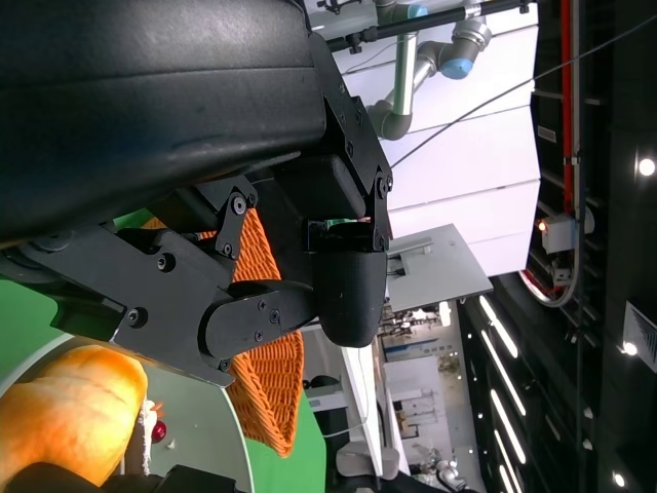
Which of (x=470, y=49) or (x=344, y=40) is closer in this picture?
(x=344, y=40)

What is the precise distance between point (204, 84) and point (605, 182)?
4999mm

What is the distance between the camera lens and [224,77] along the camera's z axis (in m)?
0.08

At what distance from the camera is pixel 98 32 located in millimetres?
64

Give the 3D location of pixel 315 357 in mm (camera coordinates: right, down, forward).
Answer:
(-158, 880, 3199)

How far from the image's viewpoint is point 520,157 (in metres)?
2.04

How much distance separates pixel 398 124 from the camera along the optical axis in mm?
1505

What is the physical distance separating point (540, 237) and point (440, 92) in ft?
13.46

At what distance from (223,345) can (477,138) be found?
211.5cm

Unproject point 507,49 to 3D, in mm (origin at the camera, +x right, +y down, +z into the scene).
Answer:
(782, -898, 1801)

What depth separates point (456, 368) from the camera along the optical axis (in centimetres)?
556.2

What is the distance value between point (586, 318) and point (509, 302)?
39.45 inches

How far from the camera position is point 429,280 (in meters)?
1.48

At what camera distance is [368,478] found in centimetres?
172.4

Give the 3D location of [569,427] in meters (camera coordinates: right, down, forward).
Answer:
(3.170, 2.442, 5.362)

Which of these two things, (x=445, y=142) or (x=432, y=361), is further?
(x=432, y=361)

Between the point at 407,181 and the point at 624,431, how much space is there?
422.0 centimetres

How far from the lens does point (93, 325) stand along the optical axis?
0.296 ft

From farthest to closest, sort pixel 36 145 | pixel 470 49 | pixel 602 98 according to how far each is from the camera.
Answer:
pixel 602 98, pixel 470 49, pixel 36 145

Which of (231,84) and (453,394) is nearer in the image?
(231,84)

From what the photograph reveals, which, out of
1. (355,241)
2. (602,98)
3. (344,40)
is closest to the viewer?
(355,241)

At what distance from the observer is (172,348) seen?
10.3 centimetres

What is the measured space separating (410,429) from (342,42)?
5.84 m
